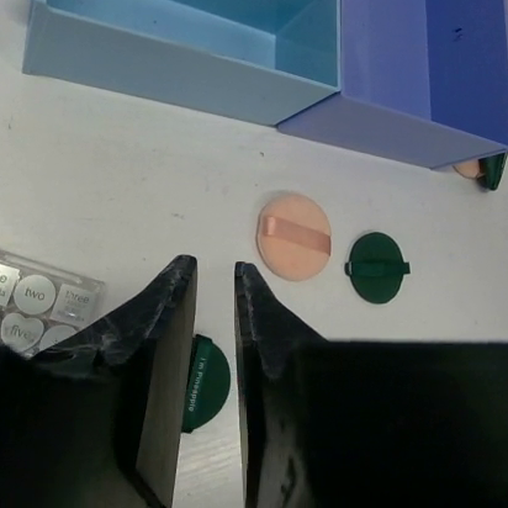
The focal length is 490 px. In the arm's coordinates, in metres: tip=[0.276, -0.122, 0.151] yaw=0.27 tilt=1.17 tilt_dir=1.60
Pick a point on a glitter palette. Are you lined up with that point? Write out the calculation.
Glitter palette: at (19, 303)
Going straight down, the gripper lands at: (101, 292)
Error right in the picture ≈ -0.041 m
Error up in the picture ≈ -0.007 m
Picture right, in the arm's axes = (cos(yaw), sin(yaw)) = (cos(0.27), sin(0.27)) = (0.964, 0.267)
Picture up, in the arm's axes = (-sin(yaw), cos(yaw)) = (-0.267, 0.964)
Move = error right × picture right + error up × picture up = -0.041 × (0.964, 0.267) + (-0.007) × (-0.267, 0.964) = (-0.038, -0.018) m
New position = tip + move = (0.276, -0.122) + (-0.038, -0.018) = (0.238, -0.140) m
Distance to move = √((-0.038)² + (-0.018)²) = 0.042 m
Lined up (within 0.02 m)? 0.042 ≥ 0.02, so no
